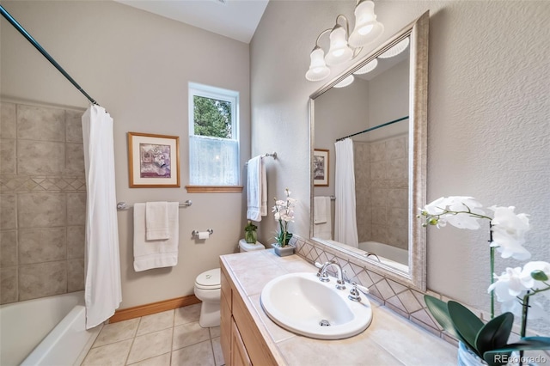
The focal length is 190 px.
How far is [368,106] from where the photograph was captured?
36.6 inches

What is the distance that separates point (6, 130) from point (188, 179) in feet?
4.42

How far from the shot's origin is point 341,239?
1.07 meters

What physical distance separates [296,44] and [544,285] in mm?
1657

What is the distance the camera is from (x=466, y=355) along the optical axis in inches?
17.2

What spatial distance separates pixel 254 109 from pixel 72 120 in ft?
5.38

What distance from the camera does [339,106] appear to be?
1.10 meters

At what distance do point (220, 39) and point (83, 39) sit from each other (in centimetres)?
123

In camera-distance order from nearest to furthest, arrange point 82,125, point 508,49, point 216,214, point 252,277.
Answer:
point 508,49, point 252,277, point 82,125, point 216,214

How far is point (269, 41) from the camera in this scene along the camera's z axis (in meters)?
1.85

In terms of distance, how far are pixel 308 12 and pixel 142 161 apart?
6.11 ft

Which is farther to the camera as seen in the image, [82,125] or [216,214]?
[216,214]

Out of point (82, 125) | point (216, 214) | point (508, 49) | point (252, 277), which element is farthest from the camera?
point (216, 214)

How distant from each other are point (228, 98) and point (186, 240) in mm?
1709

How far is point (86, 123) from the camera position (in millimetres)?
1492

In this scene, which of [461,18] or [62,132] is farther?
[62,132]

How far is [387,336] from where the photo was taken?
24.4 inches

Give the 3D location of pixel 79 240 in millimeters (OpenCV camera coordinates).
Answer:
(-1730, 513, 1722)

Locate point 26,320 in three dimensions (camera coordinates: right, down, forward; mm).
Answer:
(-1907, 1057, 1491)

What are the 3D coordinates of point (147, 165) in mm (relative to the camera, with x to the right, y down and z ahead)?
(-1242, -171, 1894)

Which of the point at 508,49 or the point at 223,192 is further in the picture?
the point at 223,192

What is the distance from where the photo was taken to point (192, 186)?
205 cm

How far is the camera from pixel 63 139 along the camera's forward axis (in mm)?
1666
